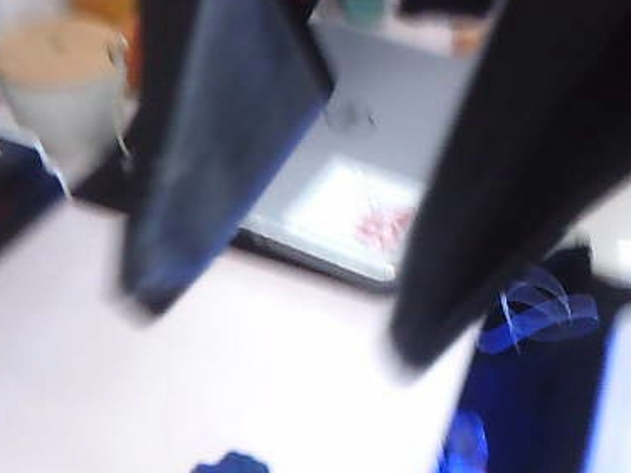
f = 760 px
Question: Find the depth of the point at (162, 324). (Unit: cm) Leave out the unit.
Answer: 47.8

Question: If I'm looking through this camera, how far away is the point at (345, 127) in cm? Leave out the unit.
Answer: 62.8

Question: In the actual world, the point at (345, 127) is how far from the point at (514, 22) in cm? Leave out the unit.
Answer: 52.6

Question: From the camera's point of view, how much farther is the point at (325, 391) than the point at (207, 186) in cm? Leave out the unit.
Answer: 30.6

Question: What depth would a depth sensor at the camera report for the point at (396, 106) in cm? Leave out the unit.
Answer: 65.6

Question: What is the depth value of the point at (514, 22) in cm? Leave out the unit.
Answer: 10.6

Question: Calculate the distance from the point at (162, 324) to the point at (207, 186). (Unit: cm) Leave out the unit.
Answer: 35.0

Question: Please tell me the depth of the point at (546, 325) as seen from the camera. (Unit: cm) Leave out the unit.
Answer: 100.5

